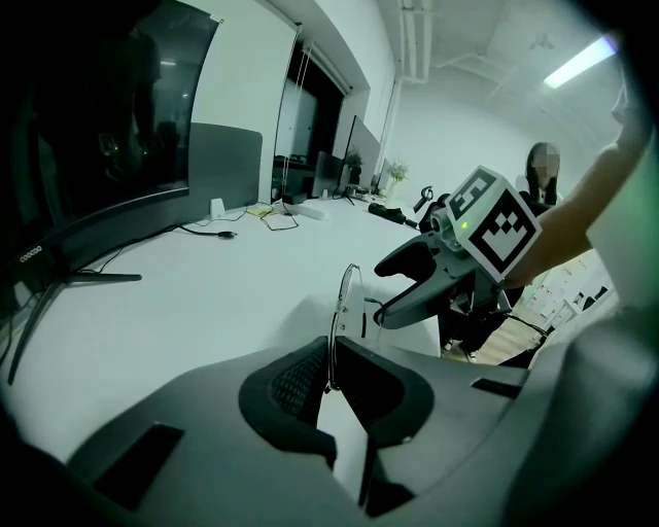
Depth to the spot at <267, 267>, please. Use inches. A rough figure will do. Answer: 11 in
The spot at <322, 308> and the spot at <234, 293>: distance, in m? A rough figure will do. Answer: 0.13 m
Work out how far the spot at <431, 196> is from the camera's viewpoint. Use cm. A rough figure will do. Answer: 176 cm
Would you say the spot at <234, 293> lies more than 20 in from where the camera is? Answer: Nope
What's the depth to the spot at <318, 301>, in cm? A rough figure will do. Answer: 23 cm
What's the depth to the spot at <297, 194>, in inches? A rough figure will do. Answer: 21 in
